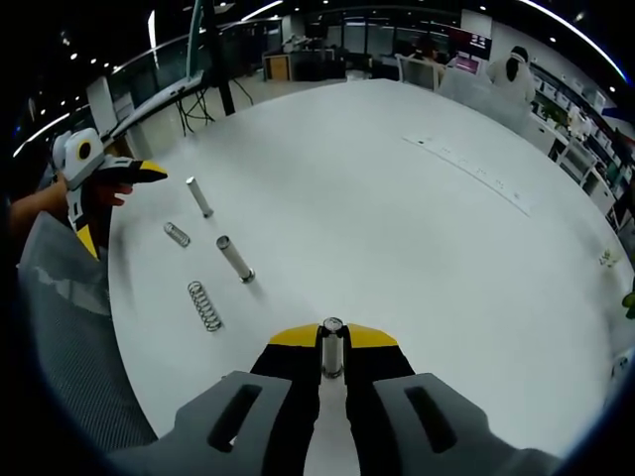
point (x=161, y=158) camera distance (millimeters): 395
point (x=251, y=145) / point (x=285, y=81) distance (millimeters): 4667
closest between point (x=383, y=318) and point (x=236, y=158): point (x=383, y=318)
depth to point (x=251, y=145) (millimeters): 368
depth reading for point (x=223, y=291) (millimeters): 185
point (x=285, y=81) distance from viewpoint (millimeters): 3661
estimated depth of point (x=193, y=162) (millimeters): 351
